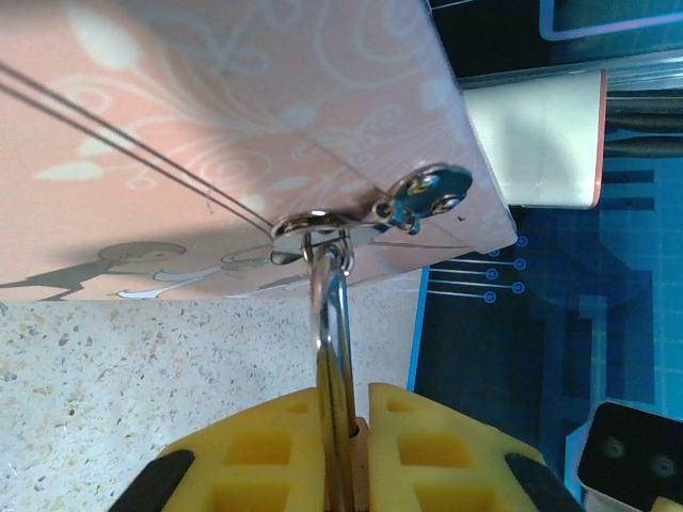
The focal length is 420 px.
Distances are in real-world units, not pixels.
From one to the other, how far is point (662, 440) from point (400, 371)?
36.7 centimetres

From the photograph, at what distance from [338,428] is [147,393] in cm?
14.6

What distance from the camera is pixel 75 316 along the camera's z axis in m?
0.152

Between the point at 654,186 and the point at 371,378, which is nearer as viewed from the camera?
the point at 371,378

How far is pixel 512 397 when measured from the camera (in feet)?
1.887

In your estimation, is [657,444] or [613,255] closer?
[657,444]

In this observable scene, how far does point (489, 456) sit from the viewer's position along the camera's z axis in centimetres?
6.2

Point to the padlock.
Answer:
[333, 321]

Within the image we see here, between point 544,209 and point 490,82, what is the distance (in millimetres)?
241

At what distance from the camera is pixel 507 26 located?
2.004ft

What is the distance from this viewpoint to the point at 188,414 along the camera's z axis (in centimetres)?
20.5

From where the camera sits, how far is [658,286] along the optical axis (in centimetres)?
54.8

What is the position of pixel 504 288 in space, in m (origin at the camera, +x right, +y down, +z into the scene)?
(0.246, 0.050, 0.626)

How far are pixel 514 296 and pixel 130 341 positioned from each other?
1.846 feet

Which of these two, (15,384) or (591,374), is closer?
(15,384)

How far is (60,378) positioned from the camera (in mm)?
148

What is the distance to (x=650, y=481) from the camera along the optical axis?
0.572 feet

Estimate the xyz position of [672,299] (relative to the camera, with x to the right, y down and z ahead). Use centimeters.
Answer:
(43.3, 5.7, 53.7)
